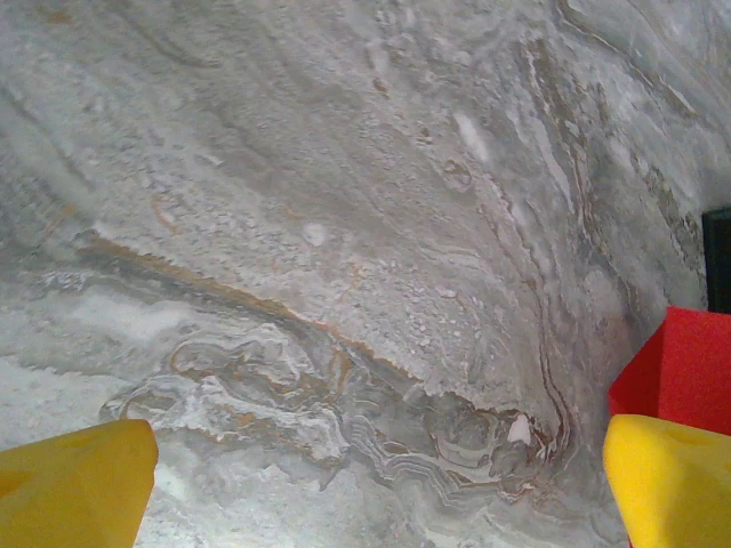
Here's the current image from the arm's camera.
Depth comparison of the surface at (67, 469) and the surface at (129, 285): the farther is the surface at (129, 285).
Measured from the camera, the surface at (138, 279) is 16.5 cm away.
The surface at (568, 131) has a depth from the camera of 30.3 cm.
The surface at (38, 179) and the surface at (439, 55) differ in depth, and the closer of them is the surface at (38, 179).
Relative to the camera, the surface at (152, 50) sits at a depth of 16.8 cm.
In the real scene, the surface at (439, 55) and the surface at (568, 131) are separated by 11.6 cm, point to point.
